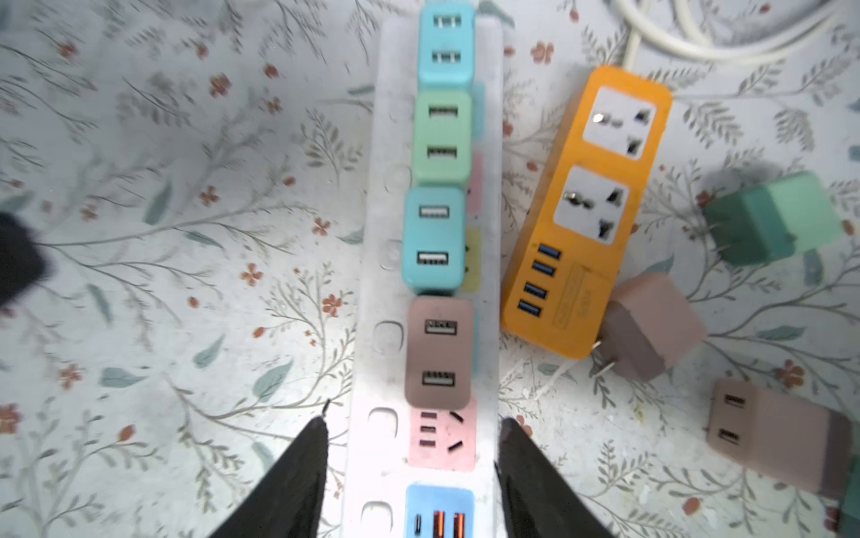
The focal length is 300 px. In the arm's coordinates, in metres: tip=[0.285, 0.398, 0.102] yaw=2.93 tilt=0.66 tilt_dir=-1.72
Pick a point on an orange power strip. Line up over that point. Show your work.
Orange power strip: at (586, 210)
Spot straight below the gripper: (420, 418)
Error right in the image ≈ 0.091 m
Error up in the image ≈ 0.092 m
Image right, in the arm's axes = (cos(yaw), sin(yaw)) = (cos(2.93), sin(2.93)) = (-0.978, 0.210)
Image up, in the arm's axes = (-sin(yaw), cos(yaw)) = (-0.210, -0.978)
Move = error right * image right + error up * image up = 0.091 * (-0.978, 0.210) + 0.092 * (-0.210, -0.978) = (-0.108, -0.071) m
Goal = tip + move = (0.285, 0.398) + (-0.108, -0.071) = (0.177, 0.327) m
Distance to move = sqrt((-0.108)^2 + (-0.071)^2) = 0.129 m
Lined up before moving (within 0.02 m)? 0.129 >= 0.02, so no
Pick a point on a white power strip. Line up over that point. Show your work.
White power strip: at (382, 372)
Spot straight below the gripper: (420, 418)
Error right in the image ≈ -0.022 m
Error up in the image ≈ 0.009 m
Image right, in the arm's axes = (cos(yaw), sin(yaw)) = (cos(2.93), sin(2.93)) = (-0.978, 0.210)
Image up, in the arm's axes = (-sin(yaw), cos(yaw)) = (-0.210, -0.978)
Move = error right * image right + error up * image up = -0.022 * (-0.978, 0.210) + 0.009 * (-0.210, -0.978) = (0.020, -0.013) m
Goal = tip + move = (0.285, 0.398) + (0.020, -0.013) = (0.305, 0.385) m
Distance to move = sqrt(0.020^2 + (-0.013)^2) = 0.024 m
Lined up before moving (within 0.02 m)? 0.024 >= 0.02, so no
